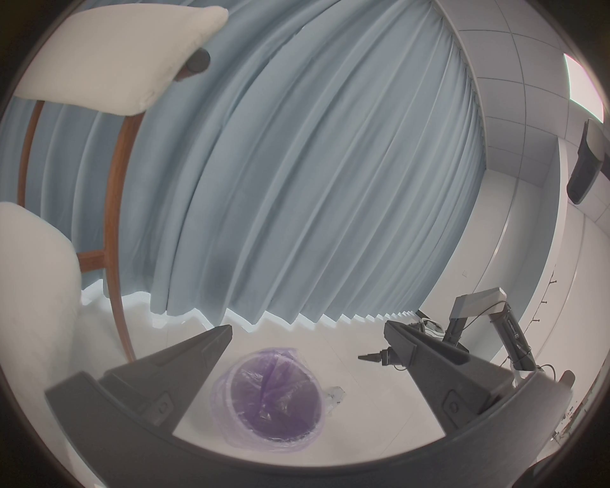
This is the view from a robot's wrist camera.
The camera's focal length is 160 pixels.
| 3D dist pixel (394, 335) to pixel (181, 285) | 627 millimeters |
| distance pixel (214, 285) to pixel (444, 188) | 1691 millimeters |
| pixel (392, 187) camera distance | 761 millimeters |
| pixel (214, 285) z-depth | 556 millimeters |
